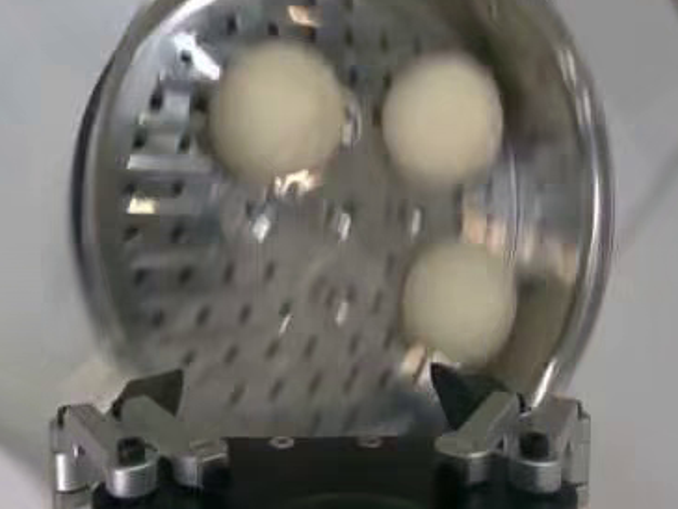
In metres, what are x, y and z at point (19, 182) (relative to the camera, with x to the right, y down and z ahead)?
(-0.228, -0.051, 0.416)

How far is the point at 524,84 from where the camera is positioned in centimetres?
38.6

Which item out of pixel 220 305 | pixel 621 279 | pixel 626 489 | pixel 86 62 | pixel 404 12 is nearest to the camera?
pixel 220 305

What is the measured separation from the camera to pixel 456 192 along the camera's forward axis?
16.01 inches

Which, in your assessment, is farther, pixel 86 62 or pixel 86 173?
pixel 86 62

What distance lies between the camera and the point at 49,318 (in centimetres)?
42.8

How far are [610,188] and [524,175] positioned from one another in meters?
0.06

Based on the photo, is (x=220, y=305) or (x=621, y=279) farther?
(x=621, y=279)

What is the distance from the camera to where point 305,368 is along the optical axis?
1.189 feet

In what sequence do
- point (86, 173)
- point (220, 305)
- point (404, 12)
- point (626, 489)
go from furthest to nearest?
point (626, 489), point (404, 12), point (220, 305), point (86, 173)

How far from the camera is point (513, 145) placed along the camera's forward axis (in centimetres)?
41.5

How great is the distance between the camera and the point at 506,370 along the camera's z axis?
14.79 inches

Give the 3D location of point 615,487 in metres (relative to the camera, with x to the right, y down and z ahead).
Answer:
(0.218, 0.184, 0.507)

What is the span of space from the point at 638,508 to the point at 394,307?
26.6cm

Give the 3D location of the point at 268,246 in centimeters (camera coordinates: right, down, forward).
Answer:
(-4.1, -0.5, 34.8)

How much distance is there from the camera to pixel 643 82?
27.38 inches

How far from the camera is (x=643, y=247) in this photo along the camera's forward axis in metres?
0.67

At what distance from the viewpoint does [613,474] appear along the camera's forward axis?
1.696ft

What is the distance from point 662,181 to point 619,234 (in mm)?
89

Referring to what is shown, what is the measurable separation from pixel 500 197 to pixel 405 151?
88mm

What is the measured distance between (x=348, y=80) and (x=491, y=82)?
3.42 inches

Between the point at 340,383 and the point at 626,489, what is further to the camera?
the point at 626,489

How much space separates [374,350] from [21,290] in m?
0.25
